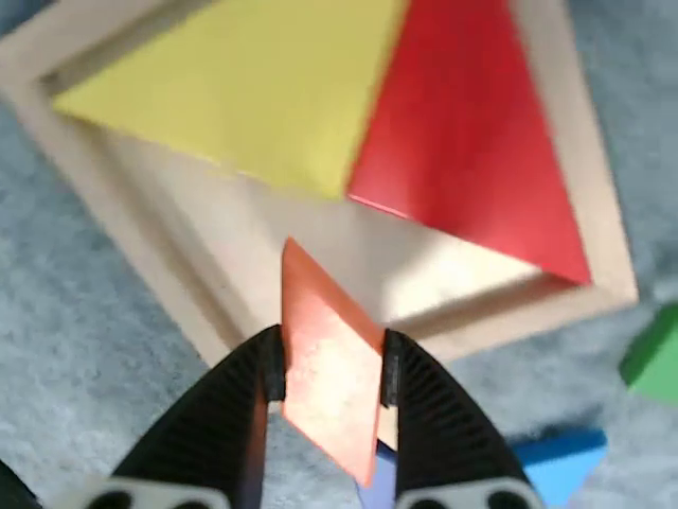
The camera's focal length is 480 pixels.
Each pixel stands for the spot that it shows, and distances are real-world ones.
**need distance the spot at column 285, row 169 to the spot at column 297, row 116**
Best guess: 1.3 cm.

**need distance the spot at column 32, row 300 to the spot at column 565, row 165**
Best guess: 15.7 cm.

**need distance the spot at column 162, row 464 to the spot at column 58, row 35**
Best guess: 9.1 cm.

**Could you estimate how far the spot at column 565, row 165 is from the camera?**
It's 11.0 cm away.

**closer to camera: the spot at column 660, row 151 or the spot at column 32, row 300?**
That would be the spot at column 660, row 151.

